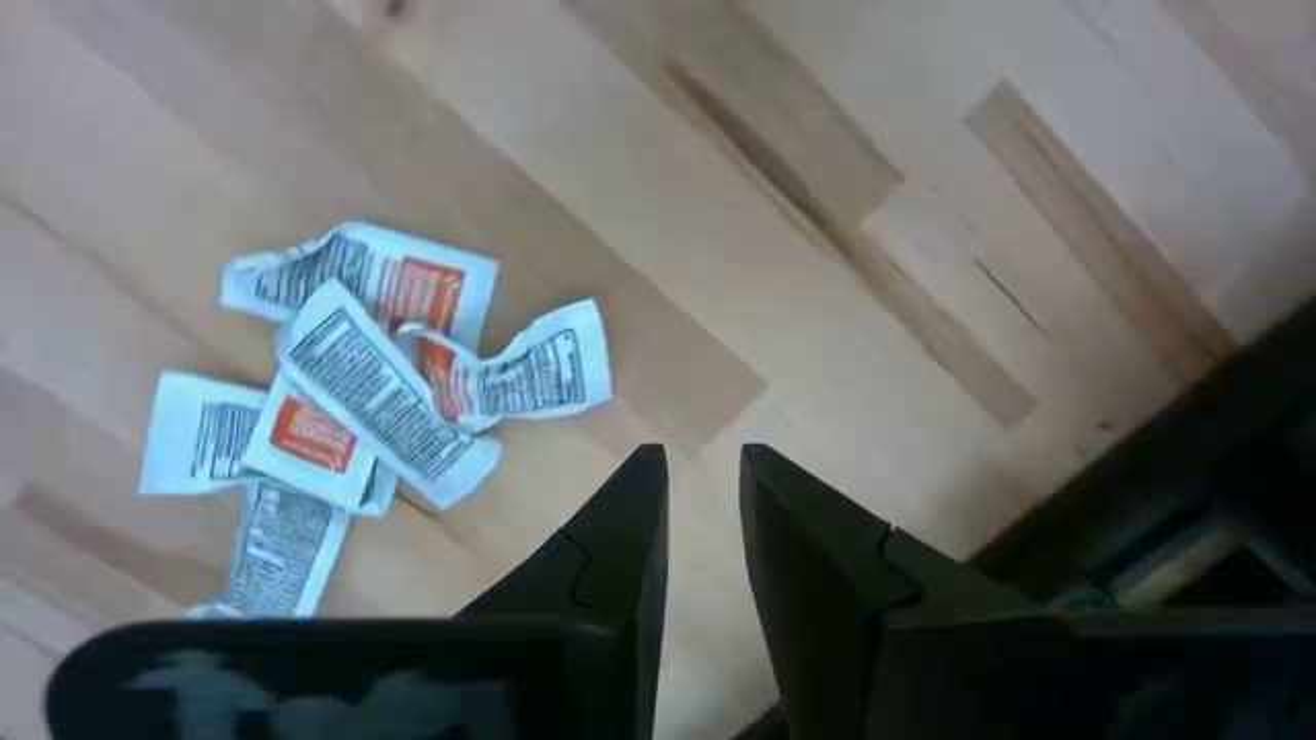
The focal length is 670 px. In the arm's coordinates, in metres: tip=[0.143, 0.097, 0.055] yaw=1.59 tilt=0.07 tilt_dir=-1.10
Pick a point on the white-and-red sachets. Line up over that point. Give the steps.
White-and-red sachets: pixel (371, 412)
Spot straight below the gripper: (713, 344)
Offset right in the picture ≈ -0.089 m
Offset up in the picture ≈ -0.019 m
Picture right, in the arm's axes = (cos(yaw), sin(yaw)) = (cos(1.59), sin(1.59)) = (-0.019, 1.000)
Picture up, in the arm's axes = (-sin(yaw), cos(yaw)) = (-1.000, -0.019)
Move = offset right · picture right + offset up · picture up = -0.089 · (-0.019, 1.000) + (-0.019) · (-1.000, -0.019) = (0.021, -0.089) m
New position = tip + move = (0.143, 0.097) + (0.021, -0.089) = (0.164, 0.008) m
Length of the move = √(0.021² + (-0.089)²) = 0.091 m
Lined up already (within 0.02 m)? 0.091 ≥ 0.02, so no
